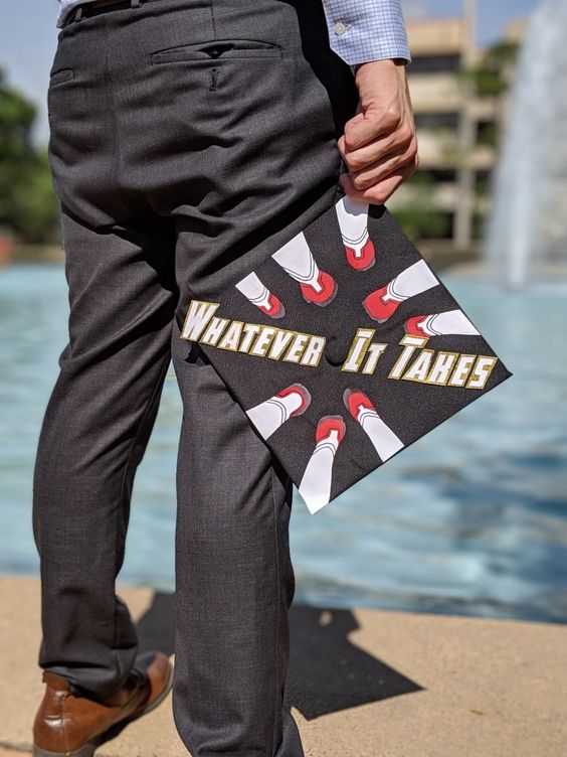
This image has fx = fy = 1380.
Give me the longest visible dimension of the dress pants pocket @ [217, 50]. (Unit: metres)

0.13

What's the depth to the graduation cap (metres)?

1.39

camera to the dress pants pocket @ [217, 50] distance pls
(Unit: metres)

1.35

